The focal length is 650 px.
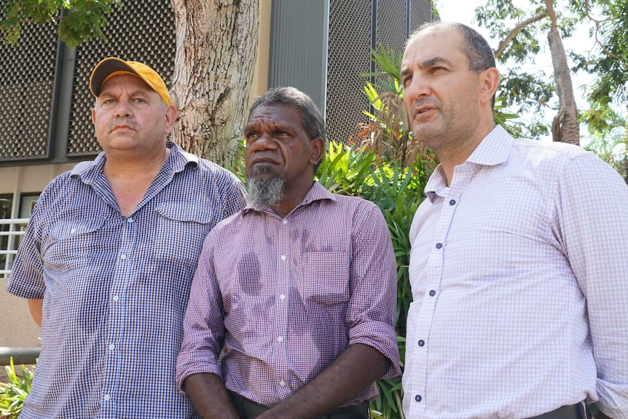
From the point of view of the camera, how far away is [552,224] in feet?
6.58

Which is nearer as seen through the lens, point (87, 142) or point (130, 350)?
point (130, 350)

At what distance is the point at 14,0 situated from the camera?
7.20m

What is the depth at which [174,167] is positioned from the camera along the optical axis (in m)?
3.13

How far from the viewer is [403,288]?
3.37 m

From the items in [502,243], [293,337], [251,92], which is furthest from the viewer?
[251,92]

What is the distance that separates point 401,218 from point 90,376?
1.85m

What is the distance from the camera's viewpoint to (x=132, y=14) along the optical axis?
11578 mm

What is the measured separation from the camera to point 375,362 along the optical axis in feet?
7.95

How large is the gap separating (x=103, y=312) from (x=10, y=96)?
11.4 meters

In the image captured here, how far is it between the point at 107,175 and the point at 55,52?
404 inches

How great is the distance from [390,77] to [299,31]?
4.57m

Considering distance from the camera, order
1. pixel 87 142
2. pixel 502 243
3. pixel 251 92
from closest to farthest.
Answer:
pixel 502 243, pixel 251 92, pixel 87 142

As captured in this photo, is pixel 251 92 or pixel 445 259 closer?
pixel 445 259

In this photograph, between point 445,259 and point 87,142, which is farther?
point 87,142

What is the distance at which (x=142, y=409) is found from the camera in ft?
8.68

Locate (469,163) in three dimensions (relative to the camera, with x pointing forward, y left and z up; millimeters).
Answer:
(2264, -539, 159)

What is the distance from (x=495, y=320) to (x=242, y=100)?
352cm

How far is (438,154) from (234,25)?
3.13m

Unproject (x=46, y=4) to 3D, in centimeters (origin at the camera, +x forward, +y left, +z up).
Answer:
(640, 262, 201)

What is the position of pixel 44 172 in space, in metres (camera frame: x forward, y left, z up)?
(13.45, 5.56, 0.77)

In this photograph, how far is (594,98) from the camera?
51.8 feet

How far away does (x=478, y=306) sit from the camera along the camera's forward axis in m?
2.01
